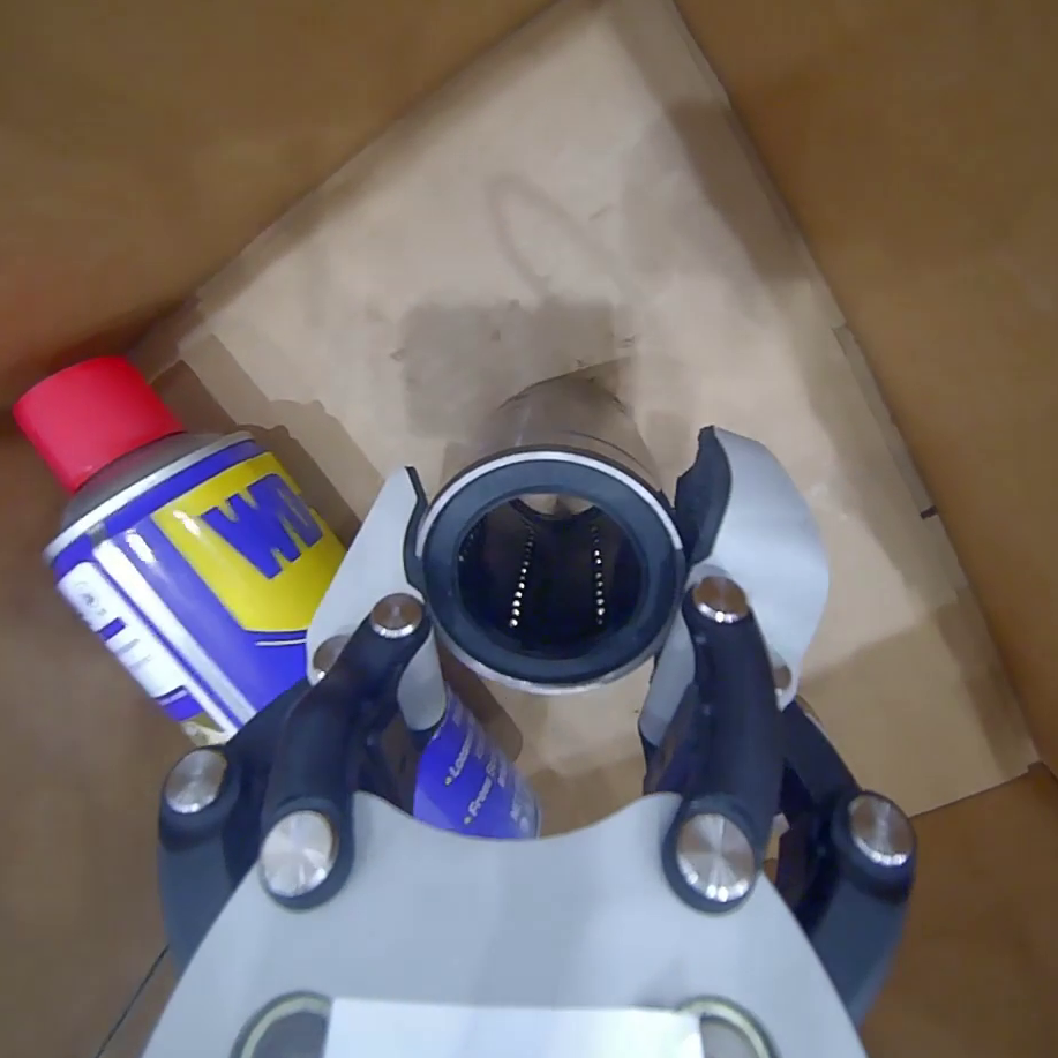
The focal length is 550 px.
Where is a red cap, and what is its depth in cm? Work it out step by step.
Position in the image: (92, 413)
Edge pixels: (68, 367), (118, 457)
Span in pixels = √((118 - 68)² + (457 - 367)²) = 103 px
Physical span ≈ 2.6 cm
Distance = focal length · physical span / span in pixels = 550 · 2.6 / 103 = 13.9 cm
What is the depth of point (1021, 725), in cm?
17.6
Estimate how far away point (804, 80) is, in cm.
9.8
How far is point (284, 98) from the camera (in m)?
0.11
